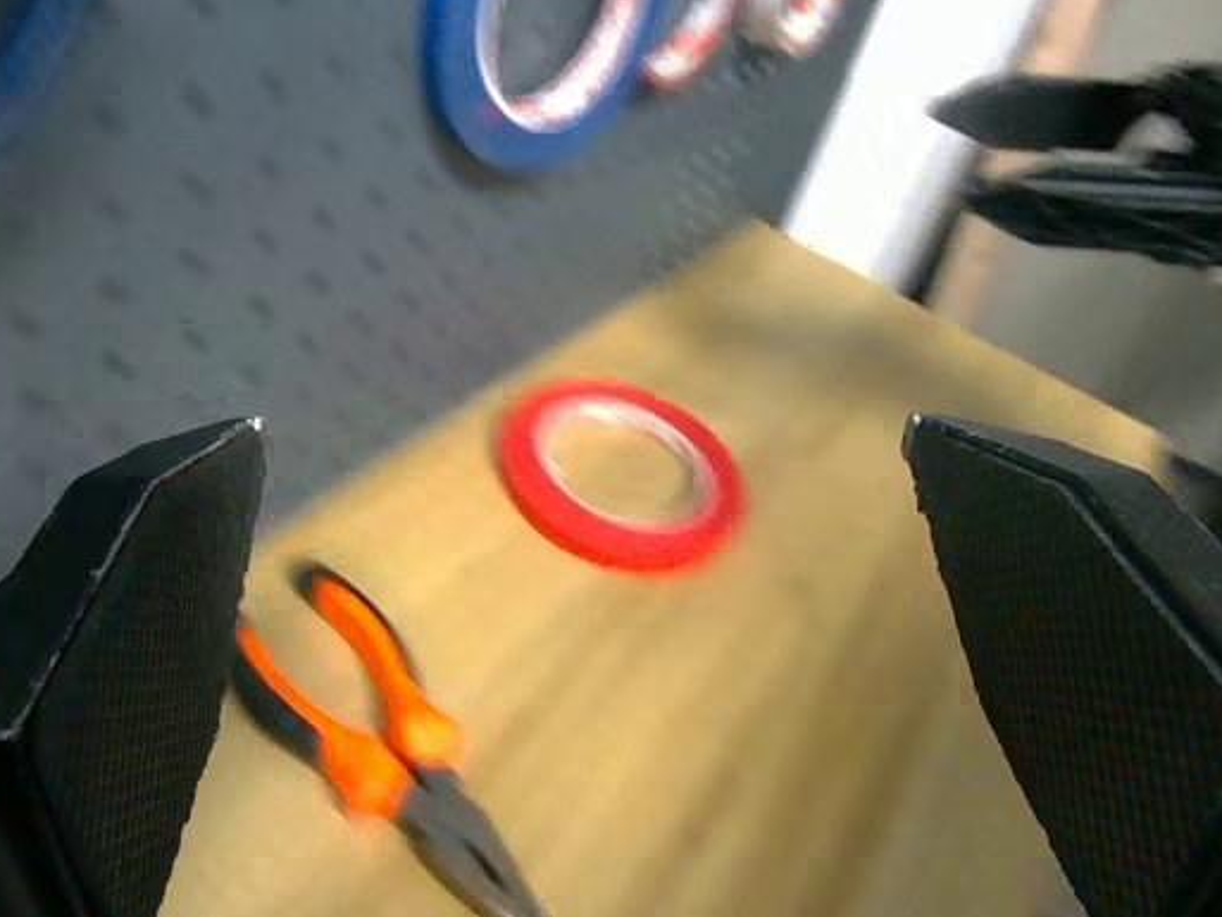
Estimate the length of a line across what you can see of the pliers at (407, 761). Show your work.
Physical size ≈ 4.0 cm
Opposite edges: (352, 815), (450, 720)
Size in the image = √((450 − 352)² + (815 − 720)²) = 136 px
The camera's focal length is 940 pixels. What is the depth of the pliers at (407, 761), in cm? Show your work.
Distance = focal length × physical size ÷ size in the image = 940 × 4.0 ÷ 136 = 27.6 cm
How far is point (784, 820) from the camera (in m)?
0.312
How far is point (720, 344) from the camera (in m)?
0.526
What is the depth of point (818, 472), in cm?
45.6
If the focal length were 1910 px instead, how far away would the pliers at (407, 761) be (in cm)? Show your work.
Distance = focal length × physical size ÷ size in the image = 1910 × 4.0 ÷ 136 = 56.2 cm
